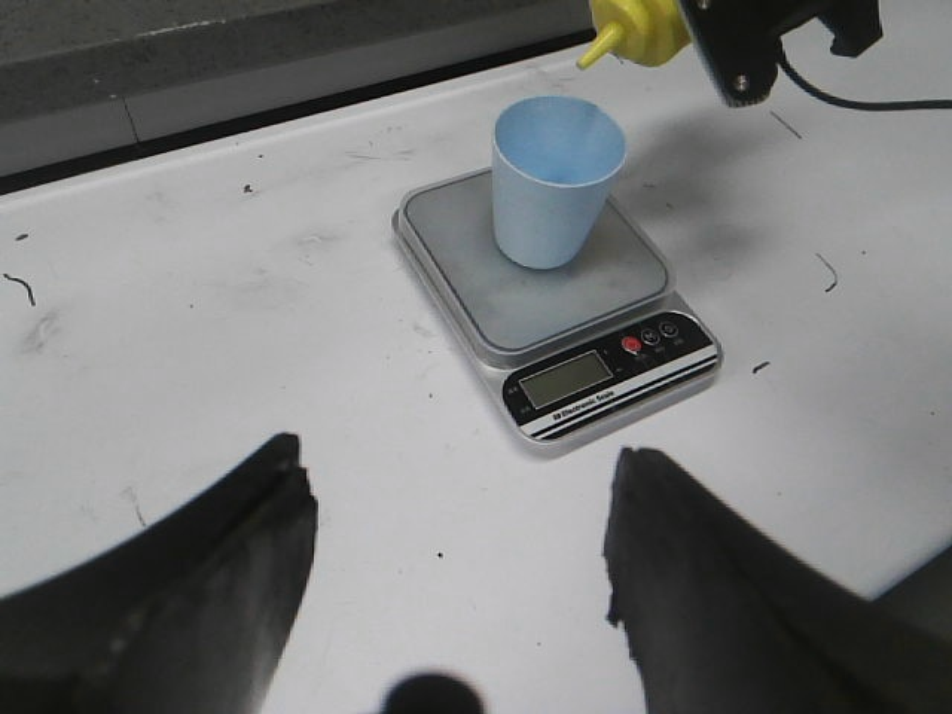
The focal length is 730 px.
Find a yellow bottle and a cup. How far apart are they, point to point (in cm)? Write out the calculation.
Yellow bottle: at (643, 30), depth: about 38.1 cm
Cup: at (557, 145), depth: about 44.3 cm
Gap across the image: about 5.8 cm
Depth gap = 44.3 - 38.1 = 6.2 cm
Total distance = sqrt(gap across the image^2 + depth gap^2) = sqrt(5.8^2 + 6.2^2) = 8.5 cm
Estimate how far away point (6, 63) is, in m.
0.443
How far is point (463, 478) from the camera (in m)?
0.408
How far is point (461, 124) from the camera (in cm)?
59.6
